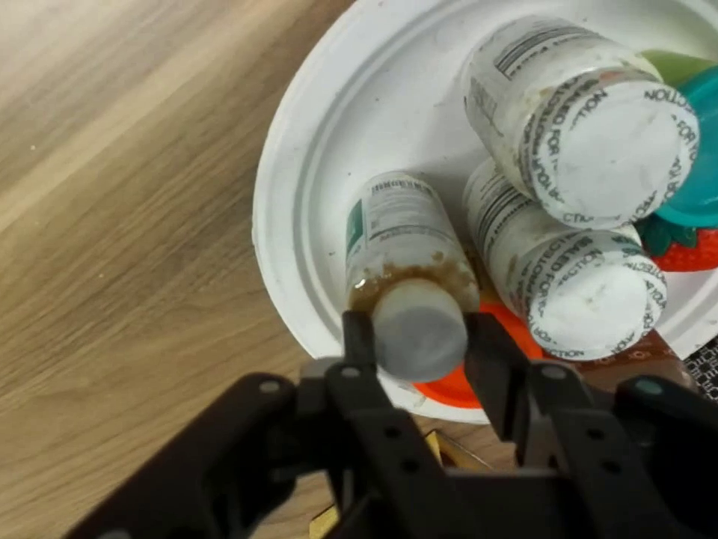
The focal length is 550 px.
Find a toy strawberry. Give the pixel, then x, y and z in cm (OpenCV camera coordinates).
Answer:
[711,242], at (12.5, -0.9, 20.5)

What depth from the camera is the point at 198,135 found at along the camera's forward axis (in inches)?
8.54

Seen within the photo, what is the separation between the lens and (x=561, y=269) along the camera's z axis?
158 mm

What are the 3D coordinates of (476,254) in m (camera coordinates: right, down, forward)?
(0.046, -0.006, 0.223)

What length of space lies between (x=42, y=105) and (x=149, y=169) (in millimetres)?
46

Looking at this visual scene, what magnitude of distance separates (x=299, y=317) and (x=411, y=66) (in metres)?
0.113

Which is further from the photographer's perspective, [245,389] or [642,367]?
[642,367]

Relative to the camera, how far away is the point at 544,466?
10.7cm

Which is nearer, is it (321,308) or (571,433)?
(571,433)

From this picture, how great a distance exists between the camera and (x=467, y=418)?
27.7 centimetres

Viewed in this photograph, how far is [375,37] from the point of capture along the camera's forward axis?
18.2cm

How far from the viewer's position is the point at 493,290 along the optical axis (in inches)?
8.05

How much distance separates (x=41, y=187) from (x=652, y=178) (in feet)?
0.735

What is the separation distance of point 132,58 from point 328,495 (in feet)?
0.870

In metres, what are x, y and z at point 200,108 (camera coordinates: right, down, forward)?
(-0.062, -0.063, 0.212)

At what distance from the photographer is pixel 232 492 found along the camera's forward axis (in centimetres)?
9.8

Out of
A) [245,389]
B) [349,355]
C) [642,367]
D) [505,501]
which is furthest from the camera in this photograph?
[642,367]

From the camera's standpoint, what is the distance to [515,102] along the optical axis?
0.155 m
